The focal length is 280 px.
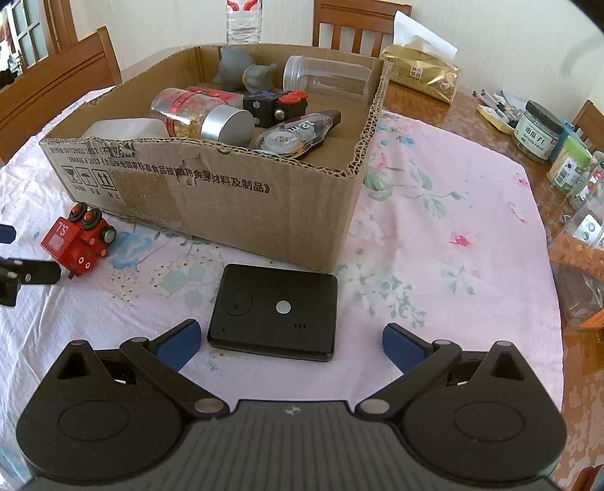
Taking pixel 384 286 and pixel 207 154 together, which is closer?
pixel 207 154

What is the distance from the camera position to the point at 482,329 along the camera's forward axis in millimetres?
150

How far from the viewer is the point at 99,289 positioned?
16.0 cm

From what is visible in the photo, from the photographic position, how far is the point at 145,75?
228mm

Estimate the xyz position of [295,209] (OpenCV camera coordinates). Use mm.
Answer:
(1, -23, 126)

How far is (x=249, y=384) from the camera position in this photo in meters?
0.134

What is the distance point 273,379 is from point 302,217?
0.083m

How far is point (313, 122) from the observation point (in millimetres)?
213

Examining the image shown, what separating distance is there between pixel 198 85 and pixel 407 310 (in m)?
0.369

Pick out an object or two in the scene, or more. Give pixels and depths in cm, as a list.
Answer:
- red toy block [77,240]: 15.4 cm
- cardboard box [226,199]: 13.6 cm

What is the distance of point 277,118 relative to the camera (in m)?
0.219

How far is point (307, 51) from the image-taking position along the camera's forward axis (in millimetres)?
258

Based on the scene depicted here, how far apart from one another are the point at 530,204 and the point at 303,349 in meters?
0.291

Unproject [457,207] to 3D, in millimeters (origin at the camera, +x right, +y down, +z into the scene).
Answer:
(142, -45, 211)

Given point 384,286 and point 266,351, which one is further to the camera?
point 384,286

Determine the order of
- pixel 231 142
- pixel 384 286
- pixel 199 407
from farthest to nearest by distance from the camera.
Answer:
pixel 231 142 > pixel 384 286 > pixel 199 407

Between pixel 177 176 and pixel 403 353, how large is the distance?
13.9cm

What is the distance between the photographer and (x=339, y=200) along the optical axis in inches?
4.50
